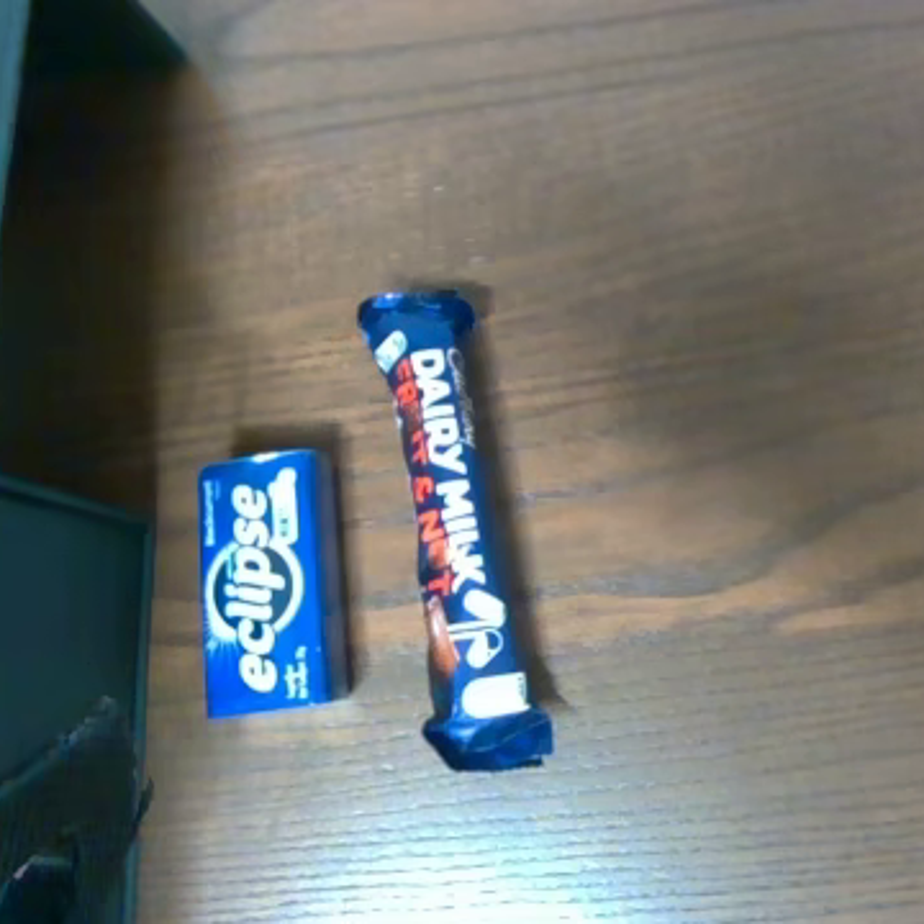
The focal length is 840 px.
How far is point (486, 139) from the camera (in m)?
0.30
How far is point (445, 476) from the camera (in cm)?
24.3
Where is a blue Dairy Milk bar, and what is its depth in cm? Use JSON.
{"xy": [447, 524], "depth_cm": 24.1}
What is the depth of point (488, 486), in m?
0.27
